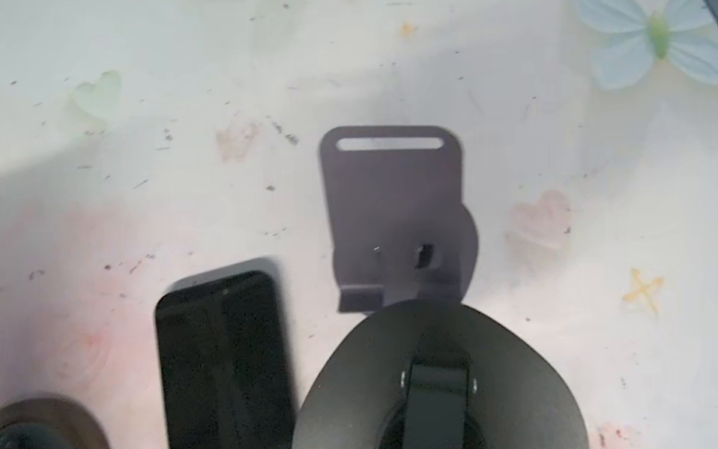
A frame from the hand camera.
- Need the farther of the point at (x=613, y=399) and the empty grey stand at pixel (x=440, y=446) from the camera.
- the point at (x=613, y=399)
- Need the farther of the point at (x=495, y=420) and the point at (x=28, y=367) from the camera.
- the point at (x=28, y=367)
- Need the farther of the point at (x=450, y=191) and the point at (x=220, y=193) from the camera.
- the point at (x=220, y=193)
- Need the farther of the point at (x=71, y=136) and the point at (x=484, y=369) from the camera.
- the point at (x=71, y=136)
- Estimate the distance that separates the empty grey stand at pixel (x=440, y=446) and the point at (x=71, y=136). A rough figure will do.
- approximately 33 cm
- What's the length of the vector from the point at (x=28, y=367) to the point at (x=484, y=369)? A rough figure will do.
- approximately 29 cm
